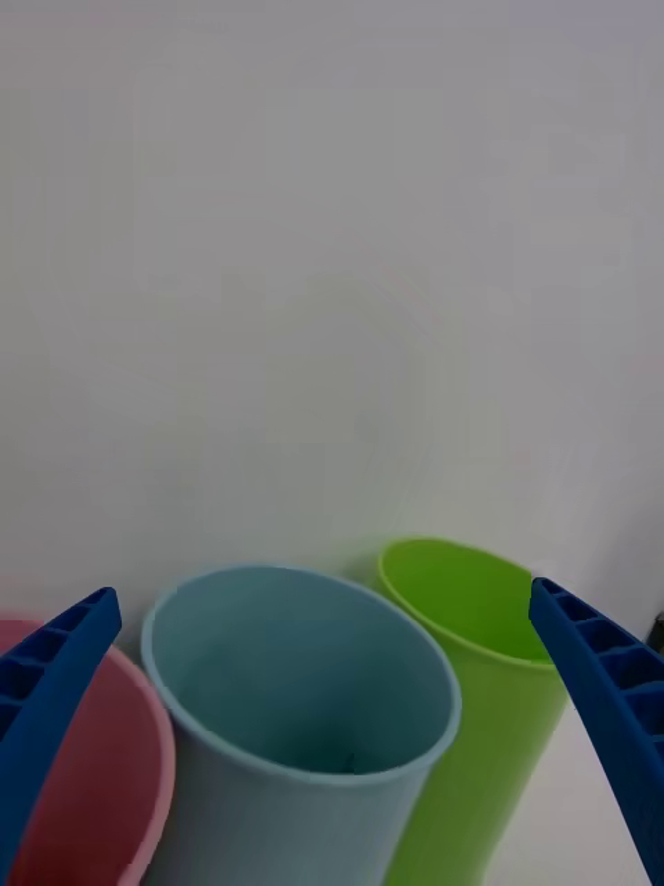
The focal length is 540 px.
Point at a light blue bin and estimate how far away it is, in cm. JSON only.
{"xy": [298, 727], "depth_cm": 36.0}
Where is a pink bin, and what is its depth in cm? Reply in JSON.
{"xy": [109, 792], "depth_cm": 23.1}
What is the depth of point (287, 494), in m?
0.361
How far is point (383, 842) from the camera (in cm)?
24.8
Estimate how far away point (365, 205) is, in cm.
31.4
